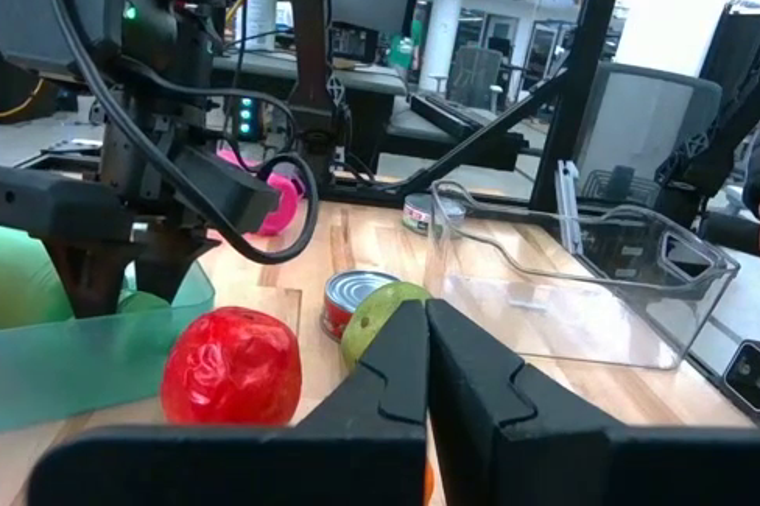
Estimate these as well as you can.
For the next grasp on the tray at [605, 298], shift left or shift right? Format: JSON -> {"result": "right"}
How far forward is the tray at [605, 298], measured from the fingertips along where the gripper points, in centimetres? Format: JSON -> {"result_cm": 27.7}
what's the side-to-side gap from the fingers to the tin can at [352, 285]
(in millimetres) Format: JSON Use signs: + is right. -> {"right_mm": -35}
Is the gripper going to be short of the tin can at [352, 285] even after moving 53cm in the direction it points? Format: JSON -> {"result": false}
